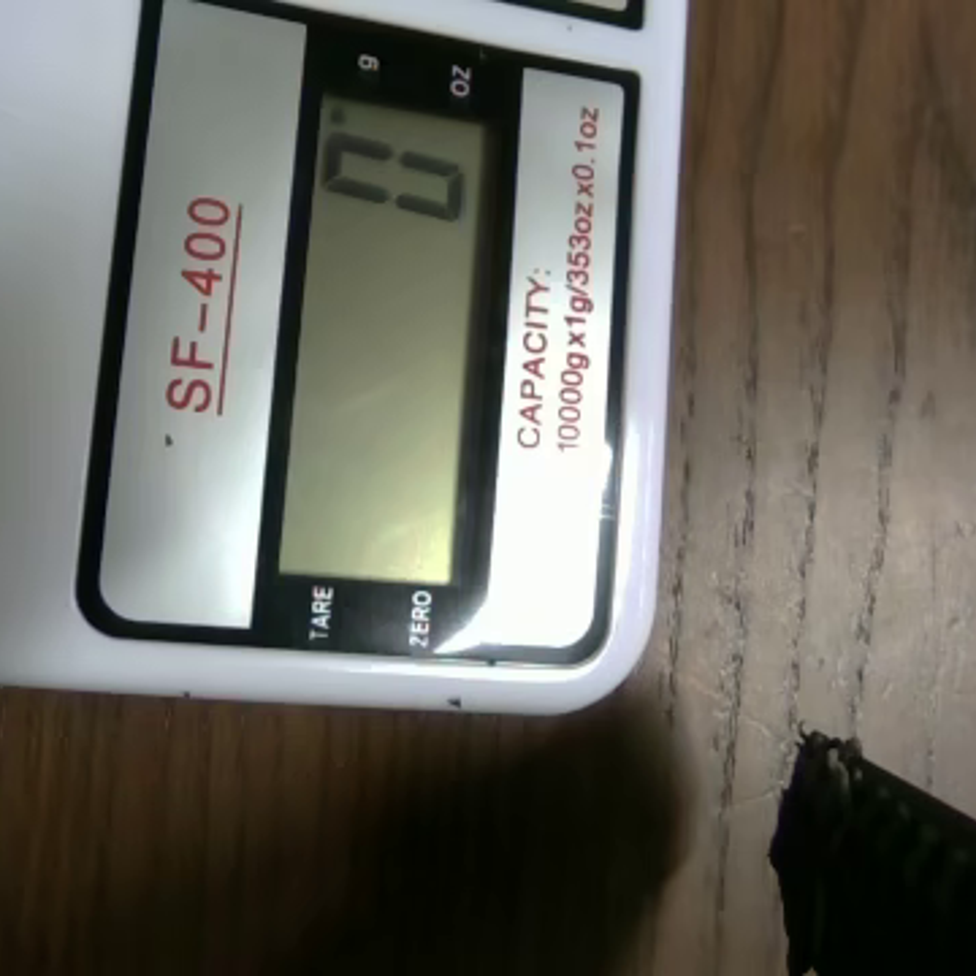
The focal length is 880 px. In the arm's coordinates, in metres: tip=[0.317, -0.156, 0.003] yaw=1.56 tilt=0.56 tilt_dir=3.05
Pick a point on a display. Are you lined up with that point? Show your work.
Display: at (391, 310)
Going straight down, the gripper lands at: (363, 771)
Gap right in the picture ~ 0.001 m
Gap up in the picture ~ 0.053 m
Picture right, in the arm's axes = (cos(yaw), sin(yaw)) = (cos(1.56), sin(1.56)) = (0.011, 1.000)
Picture up, in the arm's axes = (-sin(yaw), cos(yaw)) = (-1.000, 0.011)
Move = gap right * picture right + gap up * picture up = 0.001 * (0.011, 1.000) + 0.053 * (-1.000, 0.011) = (-0.053, 0.002) m
New position = tip + move = (0.317, -0.156) + (-0.053, 0.002) = (0.264, -0.154) m
Distance to move = sqrt((-0.053)**2 + 0.002**2) = 0.053 m
Lined up (within 0.02 m)? 0.053 >= 0.02, so no
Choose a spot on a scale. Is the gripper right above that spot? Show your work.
Scale: at (85, 342)
Going straight down, the gripper lands at: (363, 771)
Gap right in the picture ~ -0.030 m
Gap up in the picture ~ 0.048 m
Picture right, in the arm's axes = (cos(yaw), sin(yaw)) = (cos(1.56), sin(1.56)) = (0.011, 1.000)
Picture up, in the arm's axes = (-sin(yaw), cos(yaw)) = (-1.000, 0.011)
Move = gap right * picture right + gap up * picture up = -0.030 * (0.011, 1.000) + 0.048 * (-1.000, 0.011) = (-0.048, -0.029) m
New position = tip + move = (0.317, -0.156) + (-0.048, -0.029) = (0.269, -0.185) m
Distance to move = sqrt((-0.048)**2 + (-0.029)**2) = 0.056 m
Lined up (within 0.02 m)? 0.056 >= 0.02, so no
